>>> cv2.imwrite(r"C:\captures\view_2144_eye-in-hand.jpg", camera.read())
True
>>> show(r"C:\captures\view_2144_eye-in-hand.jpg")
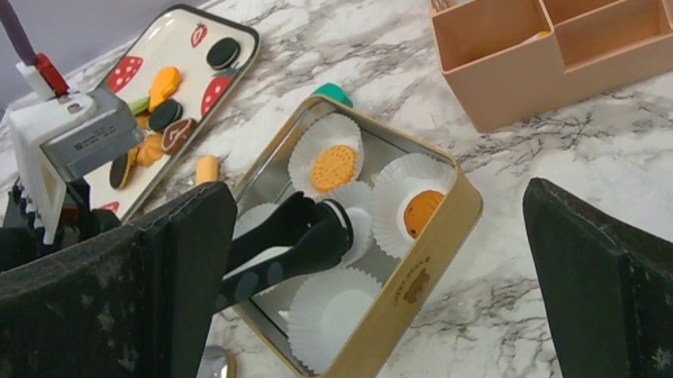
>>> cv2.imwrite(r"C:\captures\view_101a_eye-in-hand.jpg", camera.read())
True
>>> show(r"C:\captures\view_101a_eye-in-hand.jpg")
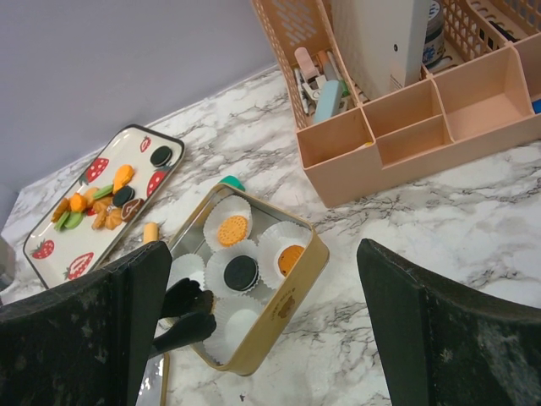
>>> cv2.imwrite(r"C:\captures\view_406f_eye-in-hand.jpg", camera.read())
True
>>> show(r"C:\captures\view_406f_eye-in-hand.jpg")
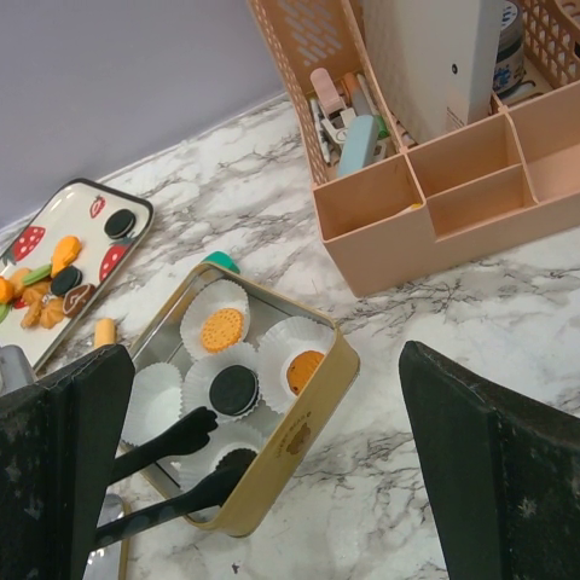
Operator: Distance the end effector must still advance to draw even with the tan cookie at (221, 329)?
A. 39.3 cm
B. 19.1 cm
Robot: B
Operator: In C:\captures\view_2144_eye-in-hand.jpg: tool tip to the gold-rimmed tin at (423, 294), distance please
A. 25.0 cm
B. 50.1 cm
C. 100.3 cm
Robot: A
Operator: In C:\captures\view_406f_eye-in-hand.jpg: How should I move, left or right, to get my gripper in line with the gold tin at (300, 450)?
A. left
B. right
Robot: B
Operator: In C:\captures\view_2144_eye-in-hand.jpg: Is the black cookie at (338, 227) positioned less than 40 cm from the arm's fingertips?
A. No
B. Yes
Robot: B
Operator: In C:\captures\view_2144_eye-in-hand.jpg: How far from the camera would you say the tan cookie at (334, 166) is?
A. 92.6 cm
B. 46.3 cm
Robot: B
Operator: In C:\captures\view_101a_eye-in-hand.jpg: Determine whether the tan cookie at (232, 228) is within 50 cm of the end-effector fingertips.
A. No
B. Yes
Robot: B
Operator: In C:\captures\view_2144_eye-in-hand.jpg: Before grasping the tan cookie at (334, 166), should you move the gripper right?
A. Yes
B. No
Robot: B
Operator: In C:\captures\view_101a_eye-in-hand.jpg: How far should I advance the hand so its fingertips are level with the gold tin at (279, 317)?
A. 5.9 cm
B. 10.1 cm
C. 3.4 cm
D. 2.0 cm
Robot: A
